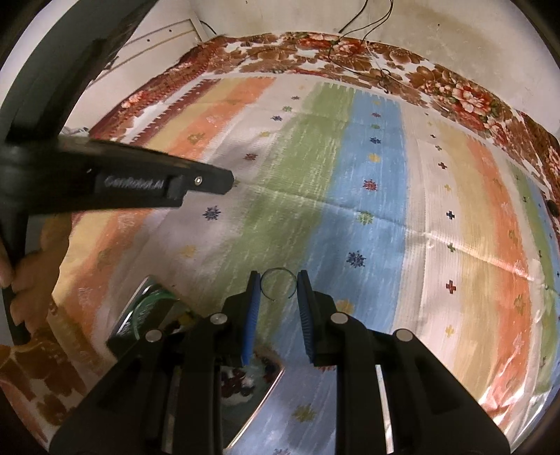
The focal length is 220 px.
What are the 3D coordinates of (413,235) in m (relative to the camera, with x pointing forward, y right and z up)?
(0.242, 0.174, -0.012)

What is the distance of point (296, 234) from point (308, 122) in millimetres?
243

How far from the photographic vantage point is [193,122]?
40.8cm

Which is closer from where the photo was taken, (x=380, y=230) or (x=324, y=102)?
(x=380, y=230)

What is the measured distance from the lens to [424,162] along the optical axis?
311mm

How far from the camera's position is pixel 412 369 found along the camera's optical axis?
0.151 feet

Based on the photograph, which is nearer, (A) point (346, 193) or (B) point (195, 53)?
(A) point (346, 193)

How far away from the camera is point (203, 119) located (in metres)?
0.408

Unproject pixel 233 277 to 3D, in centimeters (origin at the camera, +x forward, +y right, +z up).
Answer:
(23.3, -5.2, -5.7)

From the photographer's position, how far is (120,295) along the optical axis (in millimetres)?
209

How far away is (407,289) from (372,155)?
0.221 meters

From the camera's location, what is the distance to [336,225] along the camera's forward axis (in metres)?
0.259

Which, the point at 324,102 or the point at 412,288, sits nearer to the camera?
the point at 412,288

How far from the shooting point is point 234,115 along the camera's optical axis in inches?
15.86

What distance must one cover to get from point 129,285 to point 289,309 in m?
0.202

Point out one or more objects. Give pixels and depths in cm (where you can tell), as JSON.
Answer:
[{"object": "thin wire ring", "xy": [278, 282]}, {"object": "open box", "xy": [252, 381], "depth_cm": 16.6}]

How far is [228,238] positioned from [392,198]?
23.0 centimetres

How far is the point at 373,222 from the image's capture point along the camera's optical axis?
256 millimetres
